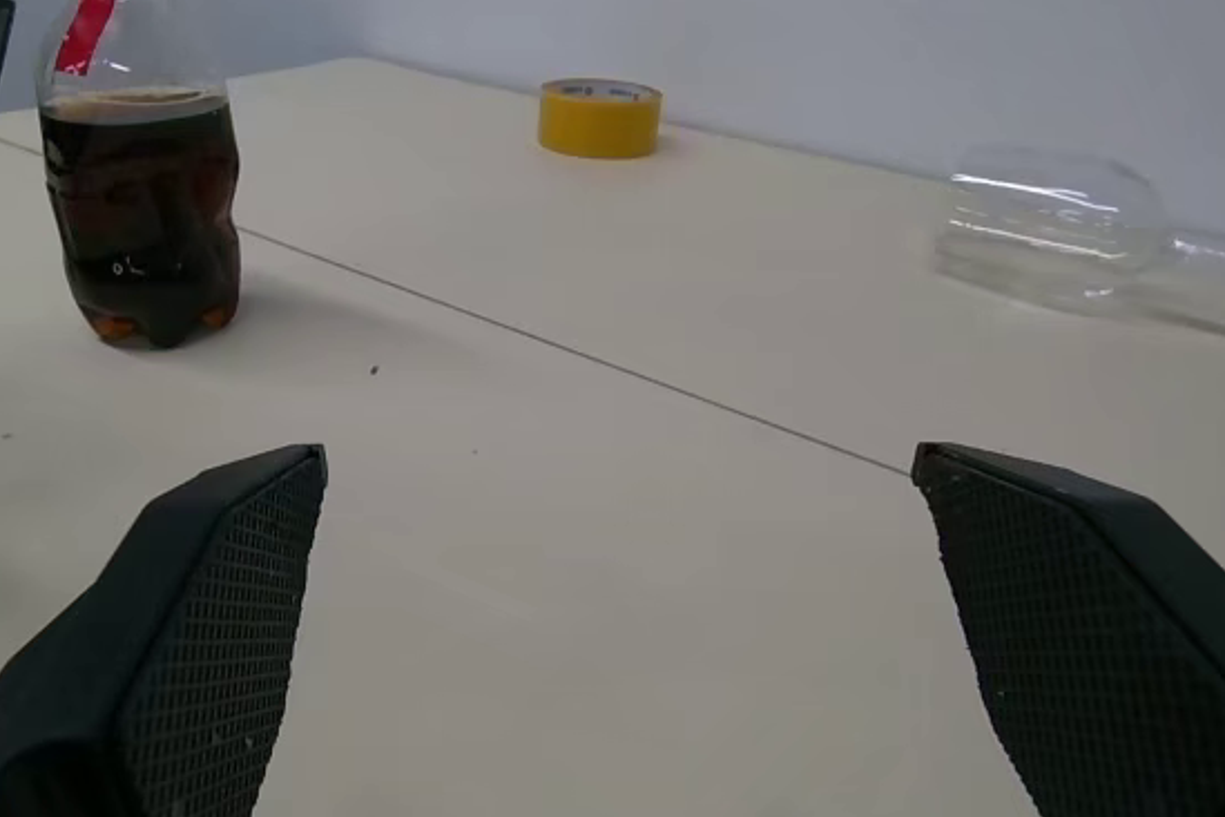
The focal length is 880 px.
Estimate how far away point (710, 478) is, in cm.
28.8
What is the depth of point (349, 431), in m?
0.301
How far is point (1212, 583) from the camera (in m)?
0.066
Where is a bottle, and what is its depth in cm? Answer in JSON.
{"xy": [137, 132], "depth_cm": 30.3}
